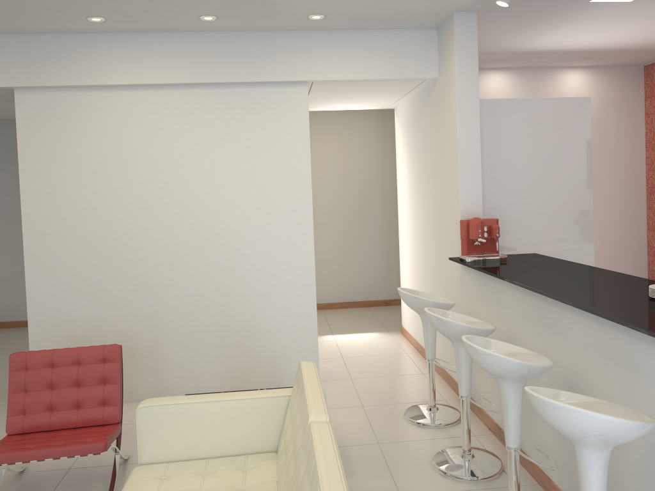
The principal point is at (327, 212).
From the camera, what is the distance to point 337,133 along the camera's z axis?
27.9 ft

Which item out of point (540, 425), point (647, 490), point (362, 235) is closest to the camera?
point (647, 490)

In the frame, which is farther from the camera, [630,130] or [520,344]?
[630,130]

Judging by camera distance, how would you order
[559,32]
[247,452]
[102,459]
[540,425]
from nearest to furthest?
[247,452], [540,425], [102,459], [559,32]

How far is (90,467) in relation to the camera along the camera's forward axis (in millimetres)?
3799

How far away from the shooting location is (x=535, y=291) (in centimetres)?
309

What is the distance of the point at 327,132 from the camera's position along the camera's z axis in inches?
335

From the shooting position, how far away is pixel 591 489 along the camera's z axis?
2.12m

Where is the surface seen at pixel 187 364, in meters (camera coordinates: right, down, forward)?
(-1.24, 1.35, 5.01)

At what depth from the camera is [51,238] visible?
486 centimetres

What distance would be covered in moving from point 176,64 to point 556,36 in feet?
11.8

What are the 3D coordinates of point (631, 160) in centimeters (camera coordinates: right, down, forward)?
(376, -64, 702)

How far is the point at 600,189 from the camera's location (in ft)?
23.0

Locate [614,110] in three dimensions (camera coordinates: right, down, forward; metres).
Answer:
(3.54, -1.26, 6.98)

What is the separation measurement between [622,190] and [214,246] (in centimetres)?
511

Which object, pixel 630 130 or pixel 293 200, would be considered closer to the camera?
pixel 293 200

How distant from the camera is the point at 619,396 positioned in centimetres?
254

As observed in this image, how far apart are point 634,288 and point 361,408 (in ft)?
8.00

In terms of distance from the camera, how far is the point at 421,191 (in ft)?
19.1

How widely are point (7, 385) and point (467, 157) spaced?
4.90m

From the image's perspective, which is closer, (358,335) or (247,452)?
(247,452)

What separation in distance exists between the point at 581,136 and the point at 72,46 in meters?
4.39

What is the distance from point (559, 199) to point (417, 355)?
2264mm
